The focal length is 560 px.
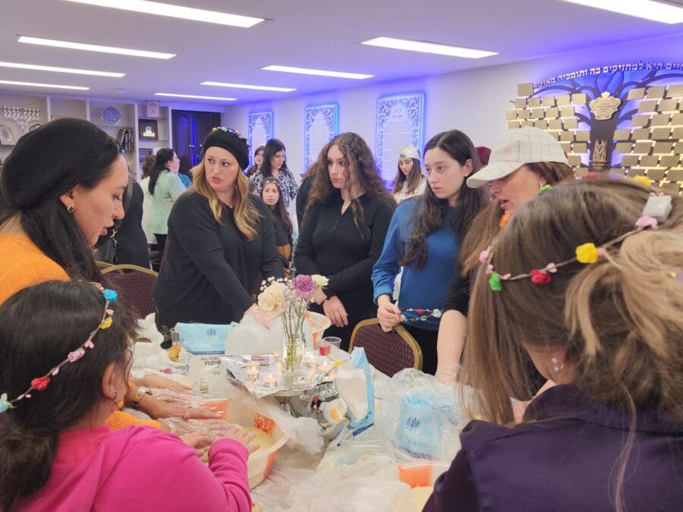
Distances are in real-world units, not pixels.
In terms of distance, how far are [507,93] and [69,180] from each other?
645 cm

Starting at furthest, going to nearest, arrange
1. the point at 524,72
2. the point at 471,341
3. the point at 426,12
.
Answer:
the point at 524,72, the point at 426,12, the point at 471,341

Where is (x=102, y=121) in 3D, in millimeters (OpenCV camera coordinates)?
(-5135, -2880, 11811)

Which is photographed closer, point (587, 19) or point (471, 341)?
point (471, 341)

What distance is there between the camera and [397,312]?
228 cm

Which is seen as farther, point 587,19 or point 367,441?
point 587,19

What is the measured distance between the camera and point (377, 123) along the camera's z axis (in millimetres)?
8967

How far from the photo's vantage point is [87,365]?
929 millimetres

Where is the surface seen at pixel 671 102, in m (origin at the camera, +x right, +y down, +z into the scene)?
(2.96, -1.37, 5.09)

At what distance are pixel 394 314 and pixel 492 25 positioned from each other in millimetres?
3530

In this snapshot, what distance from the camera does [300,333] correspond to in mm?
1720

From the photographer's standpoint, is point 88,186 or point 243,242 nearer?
point 88,186

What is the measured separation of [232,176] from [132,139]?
10.6 metres

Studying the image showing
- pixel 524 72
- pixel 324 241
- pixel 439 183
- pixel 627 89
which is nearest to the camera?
pixel 439 183

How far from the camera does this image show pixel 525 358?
0.88 m

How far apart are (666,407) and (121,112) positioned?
12992mm

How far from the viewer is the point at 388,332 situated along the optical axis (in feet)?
7.69

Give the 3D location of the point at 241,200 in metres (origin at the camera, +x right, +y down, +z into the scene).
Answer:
(-0.47, -0.26, 2.62)

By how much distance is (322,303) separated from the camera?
9.76 ft

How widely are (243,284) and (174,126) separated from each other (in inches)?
438

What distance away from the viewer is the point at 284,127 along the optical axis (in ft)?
37.0

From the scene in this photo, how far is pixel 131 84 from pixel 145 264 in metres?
5.37

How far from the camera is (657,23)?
15.4 ft
